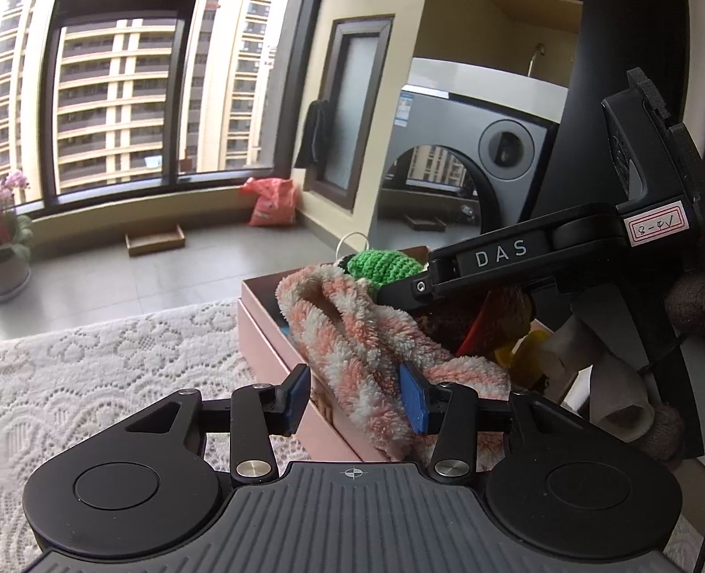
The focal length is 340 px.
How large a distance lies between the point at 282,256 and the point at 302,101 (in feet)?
2.958

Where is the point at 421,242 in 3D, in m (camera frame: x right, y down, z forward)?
(0.235, -0.148, 1.117)

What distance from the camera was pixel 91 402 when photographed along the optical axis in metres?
0.173

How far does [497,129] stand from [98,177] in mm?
1739

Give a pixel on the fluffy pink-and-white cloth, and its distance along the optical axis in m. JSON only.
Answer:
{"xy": [352, 326], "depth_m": 0.146}

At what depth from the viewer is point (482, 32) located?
111.9 cm

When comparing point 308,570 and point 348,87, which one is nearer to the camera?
point 308,570

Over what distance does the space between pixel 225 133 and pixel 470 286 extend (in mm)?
1830

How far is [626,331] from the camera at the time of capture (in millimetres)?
109

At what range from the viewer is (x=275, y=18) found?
135.5cm

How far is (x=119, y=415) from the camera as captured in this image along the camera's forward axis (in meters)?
0.174

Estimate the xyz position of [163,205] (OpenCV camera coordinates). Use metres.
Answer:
(-0.939, -0.407, 1.450)

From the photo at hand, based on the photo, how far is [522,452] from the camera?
0.061m

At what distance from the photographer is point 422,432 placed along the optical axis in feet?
0.308

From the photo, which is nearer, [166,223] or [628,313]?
[628,313]

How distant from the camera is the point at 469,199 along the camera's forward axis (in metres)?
0.912

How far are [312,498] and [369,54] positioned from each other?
162.1cm

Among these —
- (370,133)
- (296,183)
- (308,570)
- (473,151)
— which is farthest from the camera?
(296,183)

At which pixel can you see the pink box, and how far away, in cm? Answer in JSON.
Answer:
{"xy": [266, 326], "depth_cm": 19.4}
